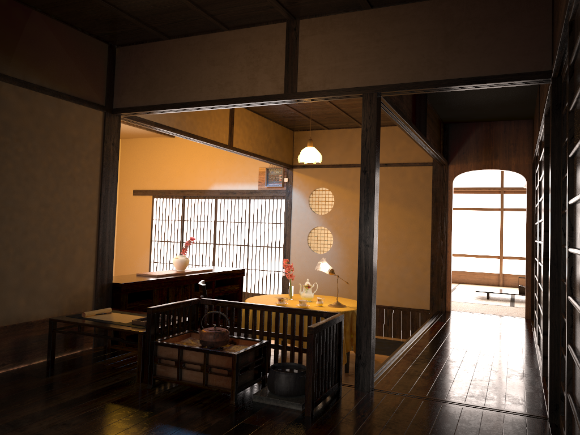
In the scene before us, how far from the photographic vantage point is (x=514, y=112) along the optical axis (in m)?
6.21

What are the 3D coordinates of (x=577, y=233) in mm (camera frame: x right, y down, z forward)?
(1085, 116, 1894)

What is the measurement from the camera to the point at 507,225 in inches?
563

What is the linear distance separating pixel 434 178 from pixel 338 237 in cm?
163

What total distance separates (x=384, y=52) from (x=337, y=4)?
1.52 ft

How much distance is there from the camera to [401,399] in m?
3.19

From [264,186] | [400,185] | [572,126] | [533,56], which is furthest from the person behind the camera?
[264,186]

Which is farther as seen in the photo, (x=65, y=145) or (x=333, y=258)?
(x=333, y=258)

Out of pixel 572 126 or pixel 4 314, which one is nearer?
pixel 572 126

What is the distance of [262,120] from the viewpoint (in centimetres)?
697

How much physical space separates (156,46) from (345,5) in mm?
1693

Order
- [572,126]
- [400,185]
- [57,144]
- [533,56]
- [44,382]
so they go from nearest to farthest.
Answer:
[572,126]
[533,56]
[44,382]
[57,144]
[400,185]

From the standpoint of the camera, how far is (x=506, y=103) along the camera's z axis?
582 centimetres

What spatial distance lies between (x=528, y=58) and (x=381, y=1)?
102 cm

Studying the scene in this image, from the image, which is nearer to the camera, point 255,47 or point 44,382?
point 44,382

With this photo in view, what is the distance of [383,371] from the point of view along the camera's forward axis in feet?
12.6

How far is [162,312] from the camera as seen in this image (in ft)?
11.4

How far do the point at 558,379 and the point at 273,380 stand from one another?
1650mm

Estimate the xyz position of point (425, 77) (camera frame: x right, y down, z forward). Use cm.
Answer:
(89, -82, 329)

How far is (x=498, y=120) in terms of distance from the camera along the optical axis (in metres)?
6.66

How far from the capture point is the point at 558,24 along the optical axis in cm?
265

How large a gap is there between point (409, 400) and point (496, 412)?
511 millimetres

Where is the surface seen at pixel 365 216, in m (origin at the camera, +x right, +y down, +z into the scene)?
(0.51, 0.09, 3.40)
